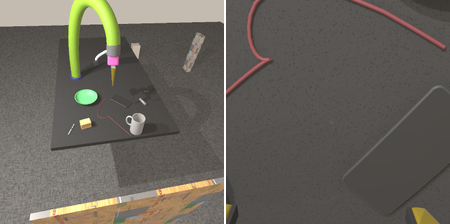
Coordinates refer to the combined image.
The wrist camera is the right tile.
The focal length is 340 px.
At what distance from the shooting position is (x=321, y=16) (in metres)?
0.294

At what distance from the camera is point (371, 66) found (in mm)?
305

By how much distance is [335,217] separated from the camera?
0.369 meters

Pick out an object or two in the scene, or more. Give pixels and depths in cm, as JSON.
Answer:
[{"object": "phone", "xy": [413, 150], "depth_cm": 31.9}]

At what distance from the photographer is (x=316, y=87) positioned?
0.318m
